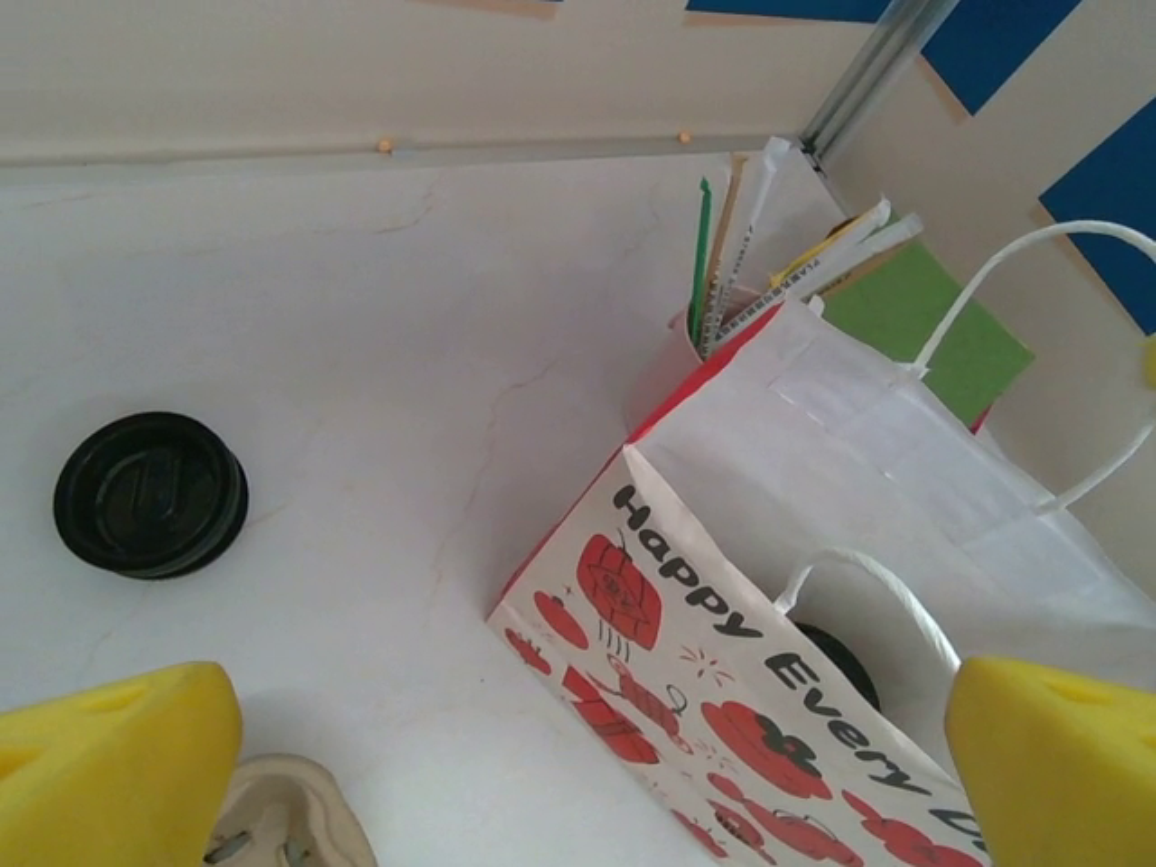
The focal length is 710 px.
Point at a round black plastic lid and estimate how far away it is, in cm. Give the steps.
Location: (150, 504)
Edge pixels: (88, 438), (211, 561)
Span in the image = √((211 - 88)² + (561 - 438)²) = 174 px
Real span ≈ 9.4 cm
Depth = focal length × real span / span in the image = 710 × 9.4 / 174 = 38.4 cm
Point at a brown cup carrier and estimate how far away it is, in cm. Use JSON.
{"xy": [286, 817], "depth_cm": 35.2}
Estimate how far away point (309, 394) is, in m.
0.486
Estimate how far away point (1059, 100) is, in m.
0.649
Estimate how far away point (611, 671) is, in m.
0.344
